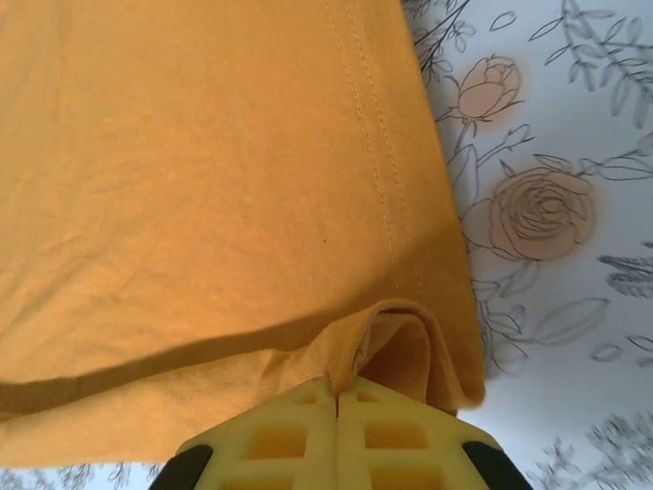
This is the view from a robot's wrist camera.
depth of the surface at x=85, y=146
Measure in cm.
~20.6cm.
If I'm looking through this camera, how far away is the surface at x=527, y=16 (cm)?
~11.3cm.
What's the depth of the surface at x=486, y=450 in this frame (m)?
~0.061m.
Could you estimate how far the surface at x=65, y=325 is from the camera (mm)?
~205mm.
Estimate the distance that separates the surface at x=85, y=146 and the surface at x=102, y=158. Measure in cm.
~1.6cm.
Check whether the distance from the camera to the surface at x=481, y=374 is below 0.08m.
No.
